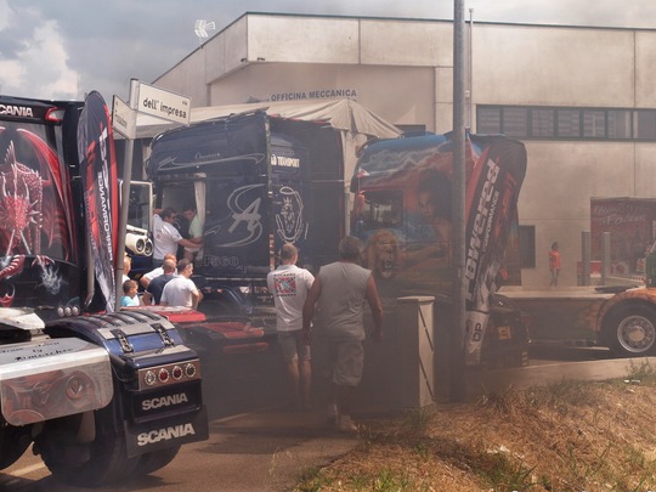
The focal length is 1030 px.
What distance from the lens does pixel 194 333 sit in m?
9.26

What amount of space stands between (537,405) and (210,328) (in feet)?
10.00

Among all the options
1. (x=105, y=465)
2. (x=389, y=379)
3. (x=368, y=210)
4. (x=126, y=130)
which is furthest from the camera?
(x=368, y=210)

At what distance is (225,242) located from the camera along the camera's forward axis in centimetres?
1207

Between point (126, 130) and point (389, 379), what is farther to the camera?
point (389, 379)

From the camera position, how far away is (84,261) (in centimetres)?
669

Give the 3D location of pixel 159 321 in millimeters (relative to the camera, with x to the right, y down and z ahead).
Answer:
(-1027, 460, 6272)

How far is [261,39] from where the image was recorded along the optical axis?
63.3 feet

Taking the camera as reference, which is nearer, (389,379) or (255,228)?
(389,379)

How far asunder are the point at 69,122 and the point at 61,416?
216 cm

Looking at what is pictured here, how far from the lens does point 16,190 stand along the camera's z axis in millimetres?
6173

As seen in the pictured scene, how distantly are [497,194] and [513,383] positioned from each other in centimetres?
237

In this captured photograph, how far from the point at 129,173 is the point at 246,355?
234cm

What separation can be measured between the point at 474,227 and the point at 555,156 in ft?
19.4

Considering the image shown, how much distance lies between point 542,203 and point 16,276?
10.8 m

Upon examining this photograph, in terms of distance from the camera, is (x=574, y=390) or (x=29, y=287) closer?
(x=29, y=287)

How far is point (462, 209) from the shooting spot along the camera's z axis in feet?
32.5

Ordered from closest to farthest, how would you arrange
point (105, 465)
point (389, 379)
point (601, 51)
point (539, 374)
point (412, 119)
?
point (105, 465)
point (389, 379)
point (539, 374)
point (601, 51)
point (412, 119)

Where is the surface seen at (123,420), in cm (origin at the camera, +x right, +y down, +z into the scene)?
(-117, 100, 586)

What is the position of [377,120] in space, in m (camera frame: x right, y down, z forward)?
(0.70, -1.78, 14.64)

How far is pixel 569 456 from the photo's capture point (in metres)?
8.32

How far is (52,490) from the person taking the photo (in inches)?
242

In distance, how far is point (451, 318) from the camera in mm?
10051
